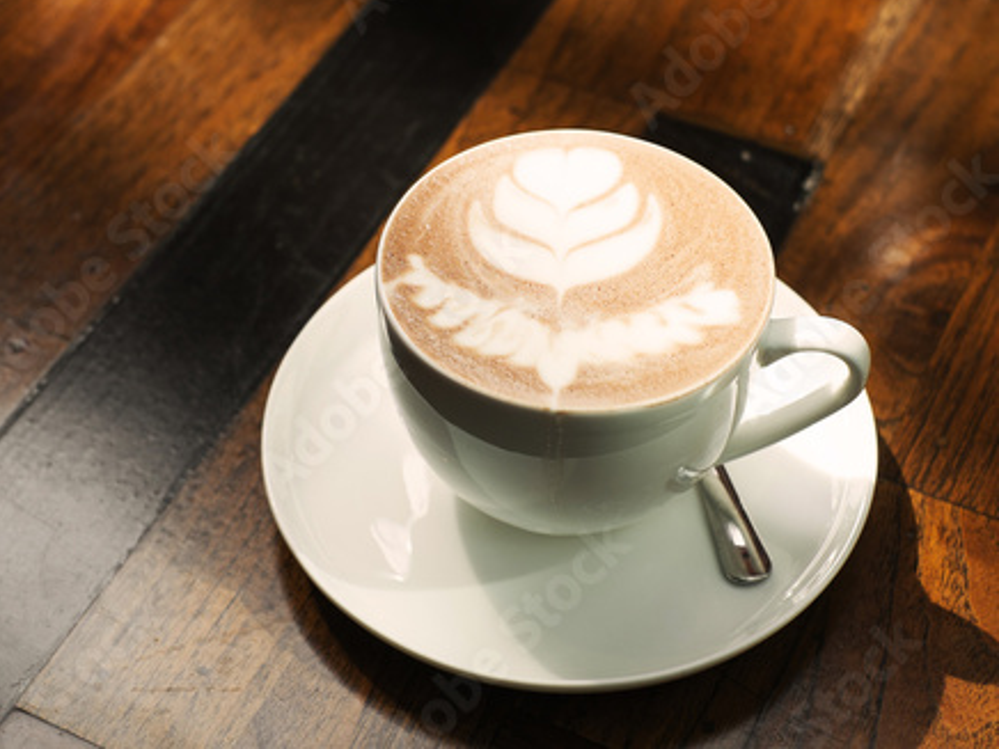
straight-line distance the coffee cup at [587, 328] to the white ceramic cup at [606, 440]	3 cm.
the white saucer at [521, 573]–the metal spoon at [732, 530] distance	5 cm.
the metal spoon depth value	42 cm.
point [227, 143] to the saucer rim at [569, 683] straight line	23 cm.
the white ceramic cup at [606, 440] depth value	38 cm.
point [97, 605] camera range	44 cm.
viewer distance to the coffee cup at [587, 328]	39 cm.
